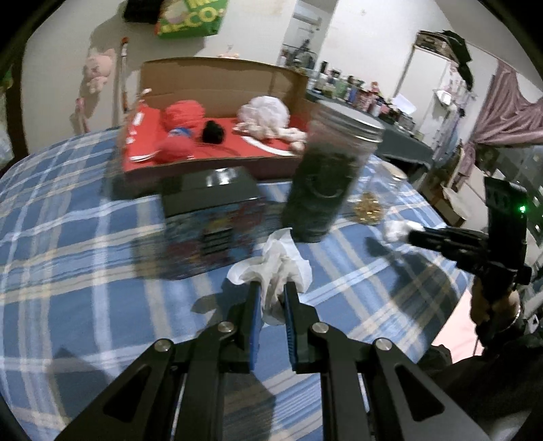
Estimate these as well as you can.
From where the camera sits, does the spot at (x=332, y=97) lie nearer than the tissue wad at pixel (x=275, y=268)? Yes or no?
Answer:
No
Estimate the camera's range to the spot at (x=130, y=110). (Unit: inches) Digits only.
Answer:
7.8
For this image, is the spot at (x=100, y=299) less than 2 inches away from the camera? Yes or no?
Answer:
No
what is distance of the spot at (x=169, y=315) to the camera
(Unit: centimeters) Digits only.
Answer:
12.4
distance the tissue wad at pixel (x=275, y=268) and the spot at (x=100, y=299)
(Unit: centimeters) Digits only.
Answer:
13.4
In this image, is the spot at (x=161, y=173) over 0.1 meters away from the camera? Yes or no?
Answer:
Yes
